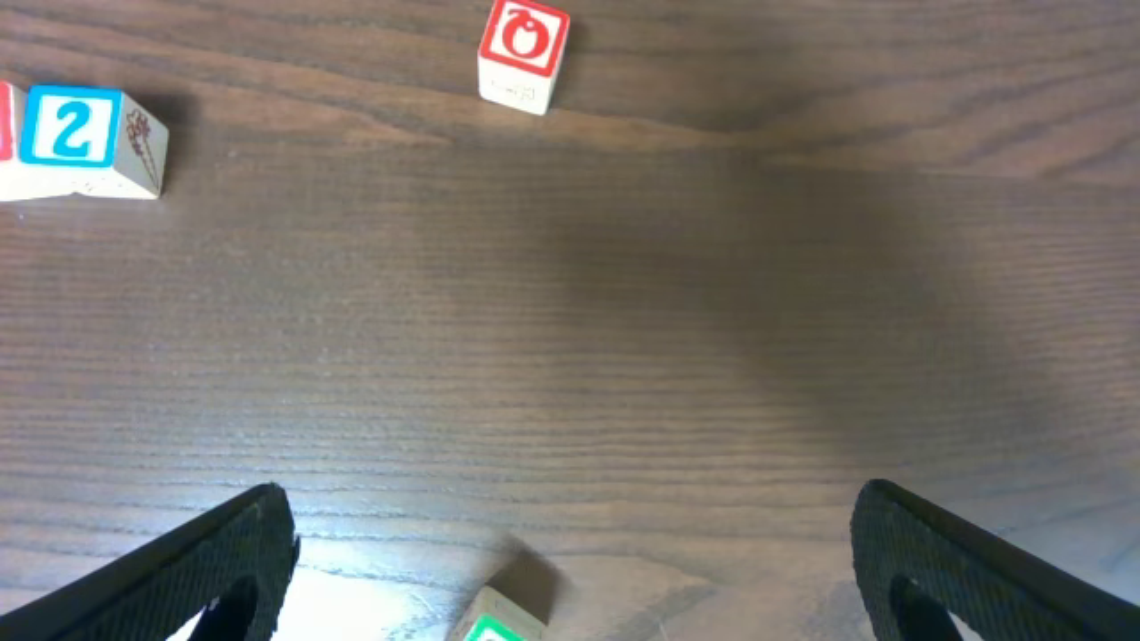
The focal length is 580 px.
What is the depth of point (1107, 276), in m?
0.270
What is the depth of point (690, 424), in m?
0.237
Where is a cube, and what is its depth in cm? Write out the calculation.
Location: (524, 36)
Opposite edges: (483, 42), (560, 66)
Size in pixels = sqrt((560 - 483)^2 + (66 - 42)^2) = 81 px
Real size ≈ 3.0 cm
Depth = focal length * real size / size in pixels = 580 * 3.0 / 81 = 21.5 cm
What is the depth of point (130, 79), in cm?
23.1
